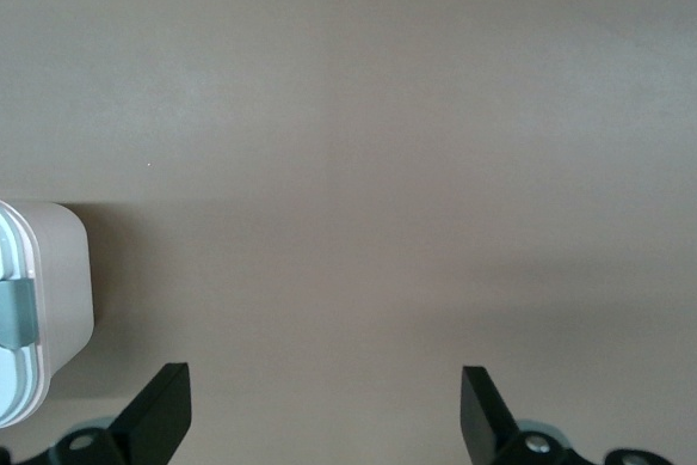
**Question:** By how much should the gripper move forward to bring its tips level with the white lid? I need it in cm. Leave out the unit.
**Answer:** 25

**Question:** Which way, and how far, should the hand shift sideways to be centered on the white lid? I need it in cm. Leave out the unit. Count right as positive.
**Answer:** -31

